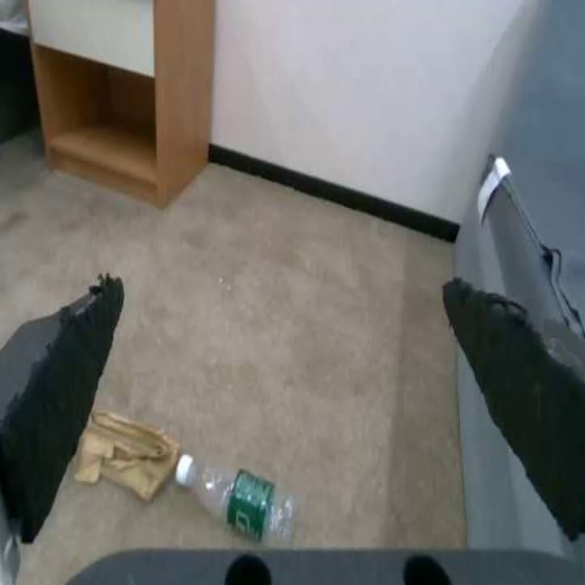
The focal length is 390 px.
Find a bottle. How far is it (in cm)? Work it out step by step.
Pixel: (240, 498)
Endpoints: (177, 468), (293, 526)
Span in pixels = √((293 − 177)² + (526 − 468)²) = 130 px
Actual span ≈ 18.4 cm
Distance = focal length × actual span ÷ span in pixels = 390 × 18.4 ÷ 130 = 55.2 cm
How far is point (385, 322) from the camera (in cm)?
93.0
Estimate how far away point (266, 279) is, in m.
0.974
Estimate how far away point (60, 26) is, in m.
0.994
